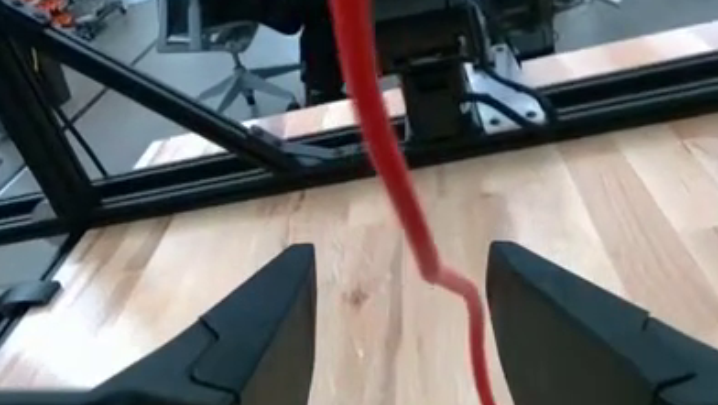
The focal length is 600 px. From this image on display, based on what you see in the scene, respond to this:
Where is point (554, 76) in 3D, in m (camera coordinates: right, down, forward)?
(0.199, -0.129, 0.604)

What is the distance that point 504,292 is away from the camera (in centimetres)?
9.7

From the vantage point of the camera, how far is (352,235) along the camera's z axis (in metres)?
0.463

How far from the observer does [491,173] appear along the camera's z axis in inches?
19.15

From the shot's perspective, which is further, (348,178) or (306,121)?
(306,121)

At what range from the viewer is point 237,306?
78 millimetres

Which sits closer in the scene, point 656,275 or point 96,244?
point 656,275

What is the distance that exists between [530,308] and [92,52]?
490 mm

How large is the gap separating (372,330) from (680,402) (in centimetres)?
32.1

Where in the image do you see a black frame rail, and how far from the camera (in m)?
(640,94), 0.512 m

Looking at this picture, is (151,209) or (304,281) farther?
(151,209)

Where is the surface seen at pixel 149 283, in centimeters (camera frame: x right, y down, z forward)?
(-17.0, 6.5, 47.6)

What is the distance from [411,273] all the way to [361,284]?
0.035m

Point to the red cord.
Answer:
(374, 123)

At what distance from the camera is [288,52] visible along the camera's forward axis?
10.183 ft

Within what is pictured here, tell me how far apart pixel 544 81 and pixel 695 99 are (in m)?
0.153

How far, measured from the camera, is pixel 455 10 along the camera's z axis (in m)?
0.437

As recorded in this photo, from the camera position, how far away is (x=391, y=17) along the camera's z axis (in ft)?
1.450

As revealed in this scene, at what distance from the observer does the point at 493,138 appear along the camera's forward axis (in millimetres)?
503
